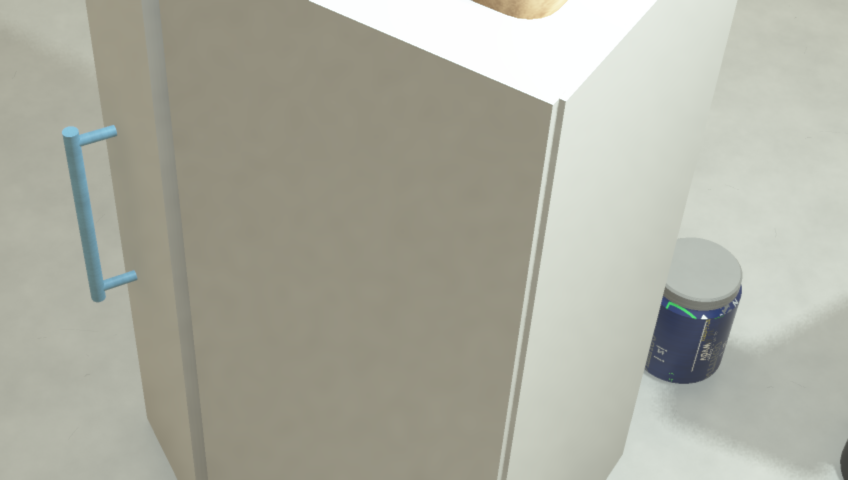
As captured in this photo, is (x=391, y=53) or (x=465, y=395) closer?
(x=391, y=53)

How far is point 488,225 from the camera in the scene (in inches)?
28.96

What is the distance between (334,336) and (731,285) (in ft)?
1.52

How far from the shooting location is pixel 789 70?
1.62 metres

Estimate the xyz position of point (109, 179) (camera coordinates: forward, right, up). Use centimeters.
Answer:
(143.2, -32.1, 6.2)

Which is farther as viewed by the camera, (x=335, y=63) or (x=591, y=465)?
(x=591, y=465)

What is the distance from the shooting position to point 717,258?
1.23 m

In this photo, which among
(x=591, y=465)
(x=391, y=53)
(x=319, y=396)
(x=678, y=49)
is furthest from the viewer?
(x=591, y=465)

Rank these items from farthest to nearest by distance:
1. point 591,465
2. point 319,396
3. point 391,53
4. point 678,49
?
point 591,465 → point 319,396 → point 678,49 → point 391,53

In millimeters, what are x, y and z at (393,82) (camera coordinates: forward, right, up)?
(710, -15, 80)

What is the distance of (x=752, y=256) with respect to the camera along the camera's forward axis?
1400mm

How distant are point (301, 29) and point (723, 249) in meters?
0.62

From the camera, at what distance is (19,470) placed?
46.36 inches

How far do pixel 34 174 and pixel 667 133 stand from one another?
2.582ft

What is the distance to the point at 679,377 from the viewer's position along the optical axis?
126.5cm

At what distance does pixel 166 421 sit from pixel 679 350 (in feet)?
1.48

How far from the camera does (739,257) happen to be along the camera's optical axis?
139.8cm

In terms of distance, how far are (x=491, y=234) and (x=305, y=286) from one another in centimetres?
16.8

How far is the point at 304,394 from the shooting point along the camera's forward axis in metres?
0.94

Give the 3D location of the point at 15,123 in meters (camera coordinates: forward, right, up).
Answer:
(1.485, -0.433, 0.123)

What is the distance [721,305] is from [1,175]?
0.73 meters

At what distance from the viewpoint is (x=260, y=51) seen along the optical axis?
75.2 centimetres

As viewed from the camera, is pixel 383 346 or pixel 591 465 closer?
pixel 383 346
